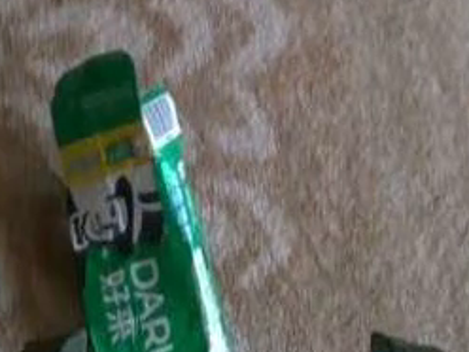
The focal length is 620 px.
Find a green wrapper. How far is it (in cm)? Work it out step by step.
Position in the image: (138, 252)
Edge pixels: (80, 256), (201, 227)
Size in the image = √((201 − 80)² + (256 − 227)²) = 124 px
Real size ≈ 5.5 cm
Distance = focal length × real size ÷ size in the image = 620 × 5.5 ÷ 124 = 27.5 cm
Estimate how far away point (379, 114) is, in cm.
37.3
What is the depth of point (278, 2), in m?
0.363
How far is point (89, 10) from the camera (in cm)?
31.9
